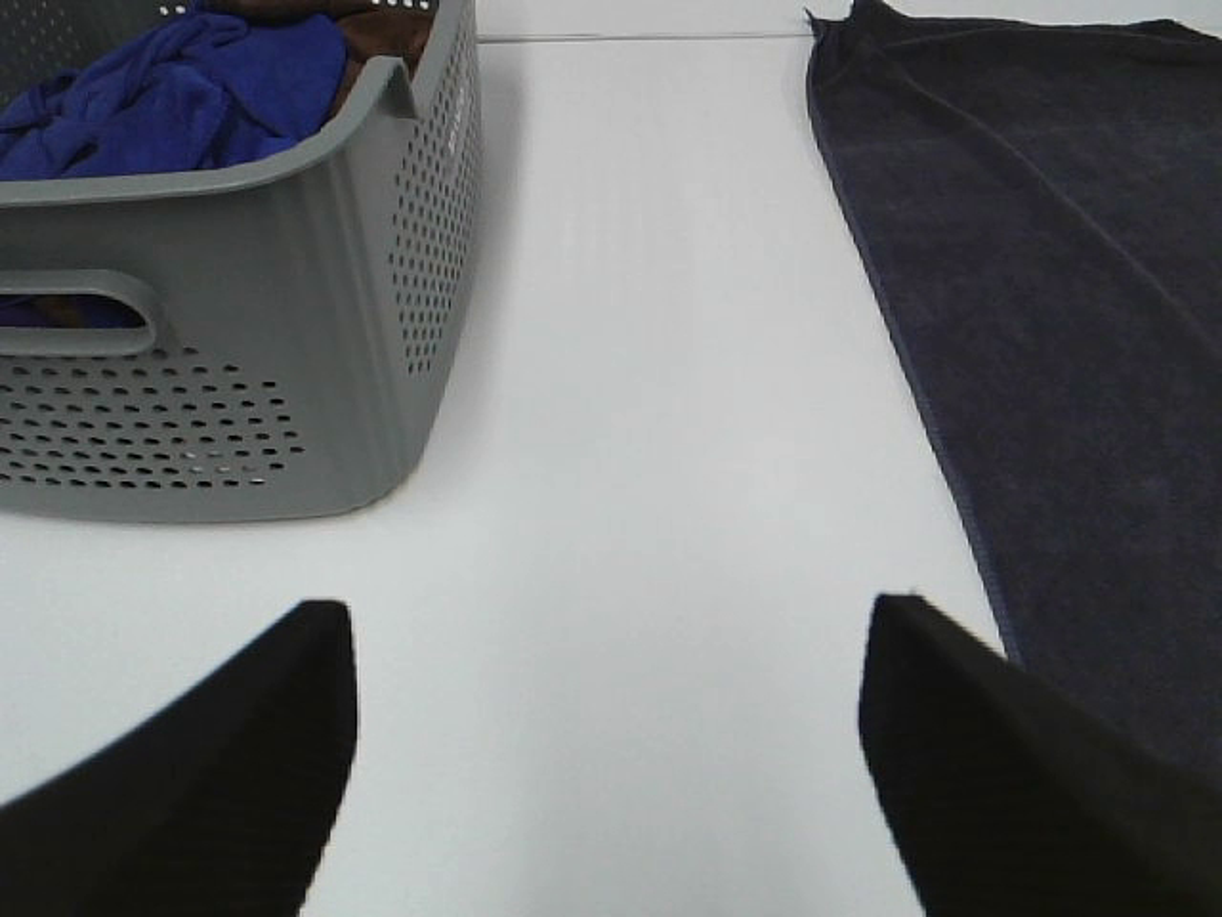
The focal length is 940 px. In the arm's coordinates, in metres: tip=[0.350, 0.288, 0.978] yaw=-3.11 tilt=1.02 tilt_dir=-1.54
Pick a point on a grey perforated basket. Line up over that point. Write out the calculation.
Grey perforated basket: at (304, 346)
Going straight down, the gripper lands: below the picture
Error right in the picture ~ -0.103 m
Error up in the picture ~ 0.174 m
Picture right, in the arm's axes = (cos(yaw), sin(yaw)) = (cos(-3.11), sin(-3.11)) = (-1.000, -0.032)
Picture up, in the arm's axes = (-sin(yaw), cos(yaw)) = (0.032, -1.000)
Move = error right * picture right + error up * picture up = -0.103 * (-1.000, -0.032) + 0.174 * (0.032, -1.000) = (0.109, -0.171) m
New position = tip + move = (0.350, 0.288) + (0.109, -0.171) = (0.459, 0.117) m
Distance to move = sqrt(0.109**2 + (-0.171)**2) = 0.203 m
Lined up before the move (within 0.02 m)? 0.203 >= 0.02, so no
